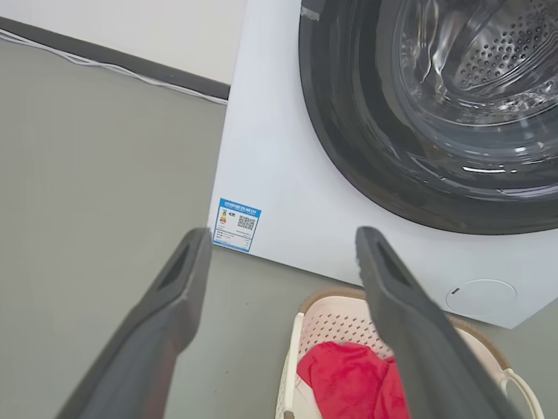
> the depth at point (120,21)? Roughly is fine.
102 centimeters
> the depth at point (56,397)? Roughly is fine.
45 centimeters
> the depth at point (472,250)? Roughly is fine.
56 centimeters
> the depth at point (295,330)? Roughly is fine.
43 centimeters
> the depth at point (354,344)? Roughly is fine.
57 centimeters
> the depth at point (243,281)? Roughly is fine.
64 centimeters
